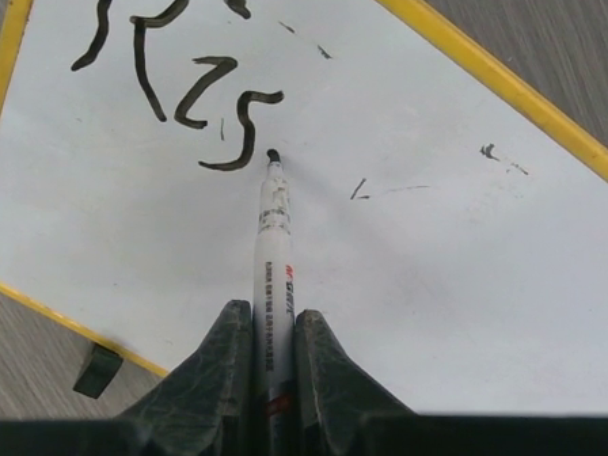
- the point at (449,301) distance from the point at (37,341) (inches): 8.0
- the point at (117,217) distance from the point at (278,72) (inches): 3.7
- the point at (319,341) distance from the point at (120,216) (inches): 5.1
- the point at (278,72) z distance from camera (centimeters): 16.4
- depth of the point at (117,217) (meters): 0.222
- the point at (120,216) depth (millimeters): 221
